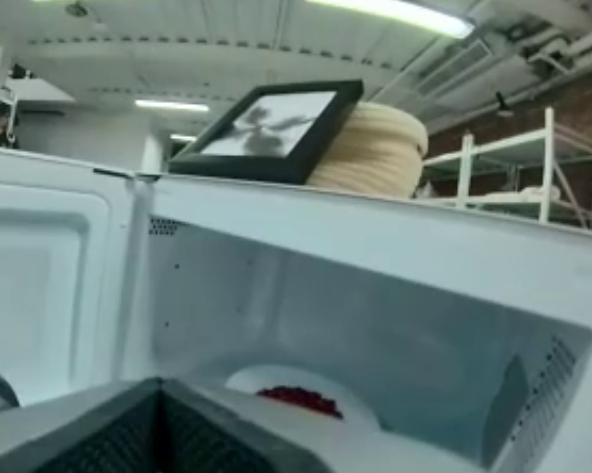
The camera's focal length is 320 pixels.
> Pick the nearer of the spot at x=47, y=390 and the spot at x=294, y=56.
the spot at x=47, y=390
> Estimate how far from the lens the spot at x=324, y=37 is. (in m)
around 2.93 m
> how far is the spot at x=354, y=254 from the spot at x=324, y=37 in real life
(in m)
around 3.37 m
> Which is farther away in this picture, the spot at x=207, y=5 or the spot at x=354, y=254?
the spot at x=207, y=5
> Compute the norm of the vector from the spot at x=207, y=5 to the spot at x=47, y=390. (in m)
around 3.10 m
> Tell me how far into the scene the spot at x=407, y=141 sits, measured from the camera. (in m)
around 0.30 m
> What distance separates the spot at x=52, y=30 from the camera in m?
around 2.44 m
